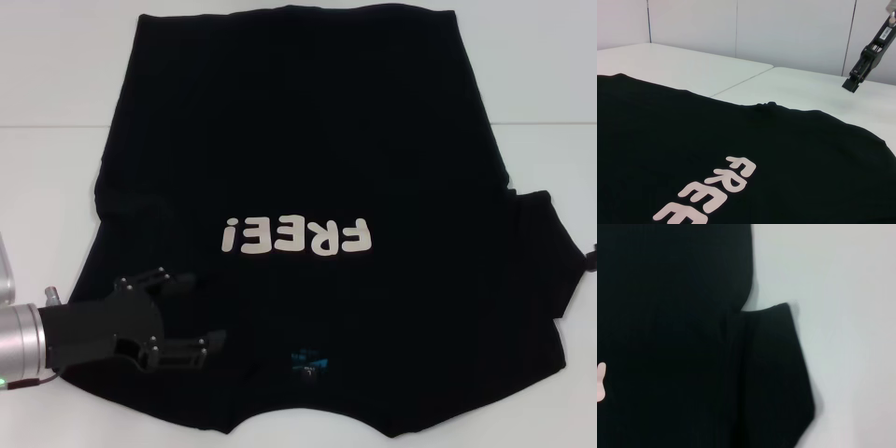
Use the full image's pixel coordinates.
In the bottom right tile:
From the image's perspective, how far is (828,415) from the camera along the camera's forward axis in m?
0.245

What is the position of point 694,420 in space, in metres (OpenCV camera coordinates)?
(-0.054, 0.083, 0.280)

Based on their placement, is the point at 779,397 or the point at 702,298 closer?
the point at 779,397

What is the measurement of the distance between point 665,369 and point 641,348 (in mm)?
44

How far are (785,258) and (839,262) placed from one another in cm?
6.0

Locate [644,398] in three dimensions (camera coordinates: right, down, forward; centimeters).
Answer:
(-11.3, 6.7, 30.6)

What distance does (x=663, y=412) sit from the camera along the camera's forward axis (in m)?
0.294

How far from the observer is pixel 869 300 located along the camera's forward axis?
0.270 m

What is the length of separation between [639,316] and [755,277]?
15.0cm

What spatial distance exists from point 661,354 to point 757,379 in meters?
0.118

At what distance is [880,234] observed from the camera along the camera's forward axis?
0.292 metres

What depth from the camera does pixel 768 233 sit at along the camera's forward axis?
13.31 inches

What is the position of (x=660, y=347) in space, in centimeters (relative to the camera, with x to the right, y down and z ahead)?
(-10.1, 1.2, 32.3)

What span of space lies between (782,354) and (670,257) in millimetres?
203

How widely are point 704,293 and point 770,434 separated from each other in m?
0.174

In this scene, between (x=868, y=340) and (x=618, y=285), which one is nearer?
(x=868, y=340)

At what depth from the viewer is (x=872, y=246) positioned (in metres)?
0.290

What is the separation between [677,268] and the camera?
35.9cm

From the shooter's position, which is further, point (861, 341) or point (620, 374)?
point (620, 374)

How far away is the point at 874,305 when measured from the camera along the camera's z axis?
0.875 ft

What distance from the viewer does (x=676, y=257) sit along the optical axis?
36.5 cm
